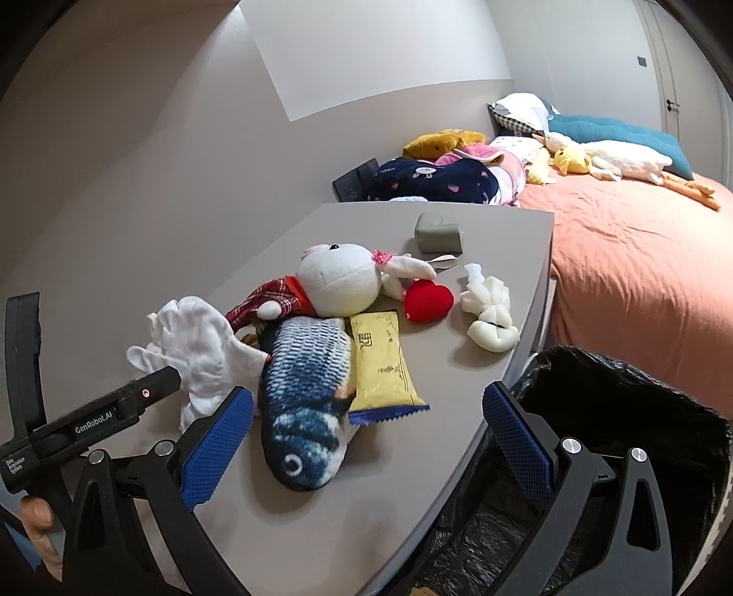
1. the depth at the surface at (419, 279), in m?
about 0.276 m
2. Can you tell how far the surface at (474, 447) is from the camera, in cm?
about 18.1 cm
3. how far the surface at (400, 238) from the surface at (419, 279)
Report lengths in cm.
about 14.4 cm
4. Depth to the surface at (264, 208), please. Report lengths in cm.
about 53.1 cm
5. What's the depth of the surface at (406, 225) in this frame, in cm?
about 42.5 cm
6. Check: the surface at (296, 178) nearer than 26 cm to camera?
nope
